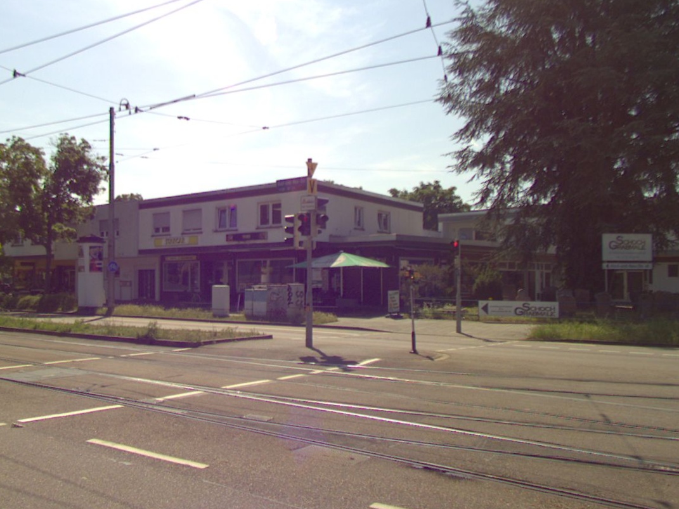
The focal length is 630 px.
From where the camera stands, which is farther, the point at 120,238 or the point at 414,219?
the point at 414,219

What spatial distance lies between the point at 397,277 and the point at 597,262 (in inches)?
375

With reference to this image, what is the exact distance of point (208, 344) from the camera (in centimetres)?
1532

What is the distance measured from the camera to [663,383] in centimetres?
1106

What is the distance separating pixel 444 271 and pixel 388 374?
21.7 meters

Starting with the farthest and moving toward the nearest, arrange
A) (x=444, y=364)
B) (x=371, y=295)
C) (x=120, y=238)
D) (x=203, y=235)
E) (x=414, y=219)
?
(x=414, y=219)
(x=120, y=238)
(x=203, y=235)
(x=371, y=295)
(x=444, y=364)

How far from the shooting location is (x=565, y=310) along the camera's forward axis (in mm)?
27250

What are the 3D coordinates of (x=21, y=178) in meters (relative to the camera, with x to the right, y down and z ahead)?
(-19.34, -4.57, 36.15)

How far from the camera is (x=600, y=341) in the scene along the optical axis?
20760 millimetres

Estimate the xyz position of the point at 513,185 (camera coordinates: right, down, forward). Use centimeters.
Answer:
(852, -338, 3398)

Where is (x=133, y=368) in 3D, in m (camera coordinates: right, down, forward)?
(-3.73, 2.02, 11.01)

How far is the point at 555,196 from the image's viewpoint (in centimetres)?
3675

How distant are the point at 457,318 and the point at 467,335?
4.57 metres

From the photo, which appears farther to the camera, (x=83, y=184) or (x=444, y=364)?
(x=83, y=184)

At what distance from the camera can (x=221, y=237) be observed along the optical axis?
37.2 m

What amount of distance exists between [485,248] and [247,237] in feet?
46.5

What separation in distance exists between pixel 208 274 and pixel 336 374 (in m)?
31.0

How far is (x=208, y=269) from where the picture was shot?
40982 millimetres

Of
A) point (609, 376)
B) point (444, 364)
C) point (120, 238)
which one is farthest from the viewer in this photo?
point (120, 238)

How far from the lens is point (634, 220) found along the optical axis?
3239 cm

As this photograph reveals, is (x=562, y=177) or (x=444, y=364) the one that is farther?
(x=562, y=177)

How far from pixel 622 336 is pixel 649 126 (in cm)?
1284

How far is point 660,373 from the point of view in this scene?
12.3 meters
